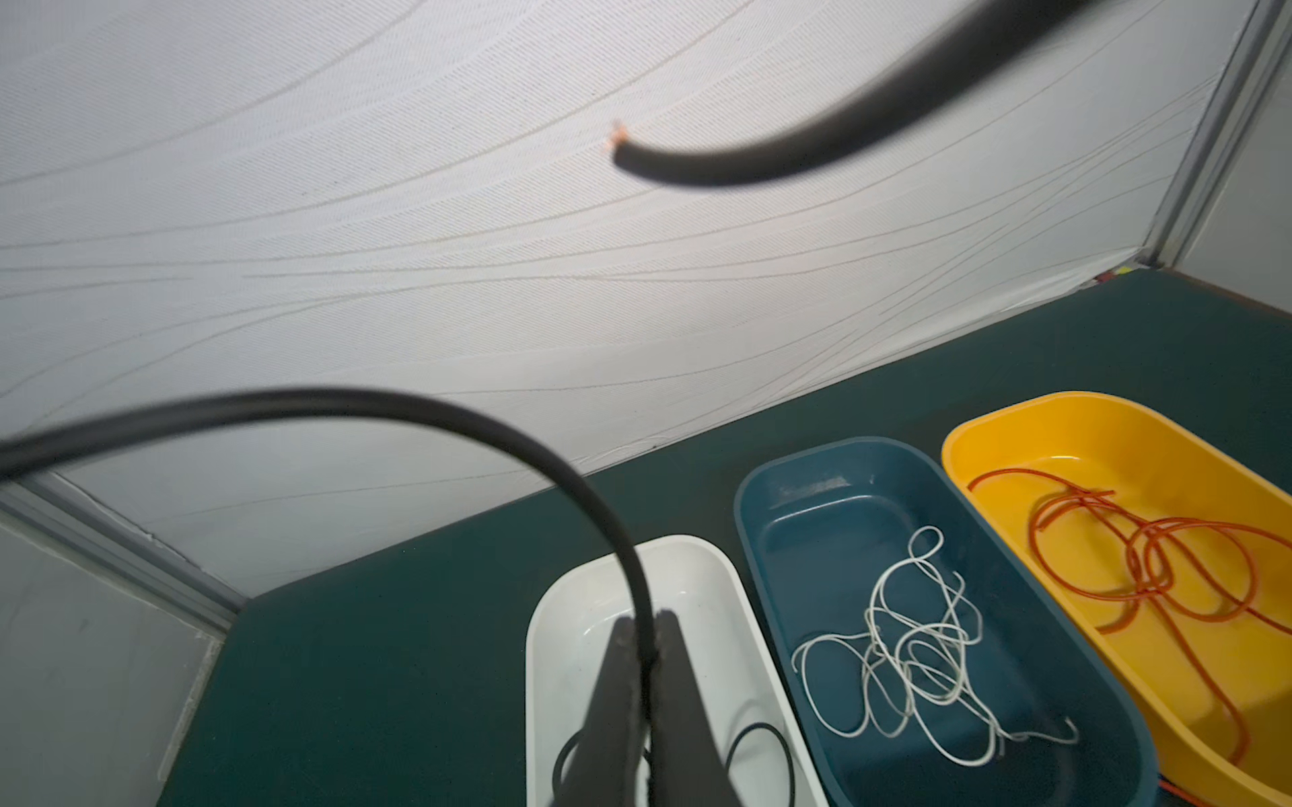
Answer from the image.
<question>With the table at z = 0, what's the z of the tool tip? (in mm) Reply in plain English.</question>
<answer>The tool tip's height over the table is 289 millimeters.</answer>
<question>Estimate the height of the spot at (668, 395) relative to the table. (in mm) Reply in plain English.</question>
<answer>Relative to the table, the height of the spot at (668, 395) is 52 millimeters.</answer>
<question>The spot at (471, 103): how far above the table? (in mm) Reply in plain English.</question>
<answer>The spot at (471, 103) is 356 millimeters above the table.</answer>
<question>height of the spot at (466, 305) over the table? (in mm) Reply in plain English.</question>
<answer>The spot at (466, 305) is 226 millimeters above the table.</answer>
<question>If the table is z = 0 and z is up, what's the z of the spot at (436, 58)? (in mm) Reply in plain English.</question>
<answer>Relative to the table, the height of the spot at (436, 58) is 385 millimeters.</answer>
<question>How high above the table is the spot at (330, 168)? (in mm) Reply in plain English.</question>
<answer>The spot at (330, 168) is 348 millimeters above the table.</answer>
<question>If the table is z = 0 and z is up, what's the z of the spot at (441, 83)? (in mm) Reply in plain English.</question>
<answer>Relative to the table, the height of the spot at (441, 83) is 372 millimeters.</answer>
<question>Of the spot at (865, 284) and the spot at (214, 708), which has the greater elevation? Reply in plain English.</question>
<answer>Of the spot at (865, 284) and the spot at (214, 708), the spot at (865, 284) is higher.</answer>
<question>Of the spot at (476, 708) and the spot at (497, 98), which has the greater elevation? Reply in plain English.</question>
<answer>Of the spot at (476, 708) and the spot at (497, 98), the spot at (497, 98) is higher.</answer>
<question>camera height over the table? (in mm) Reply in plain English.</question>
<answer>The camera is 385 millimeters above the table.</answer>
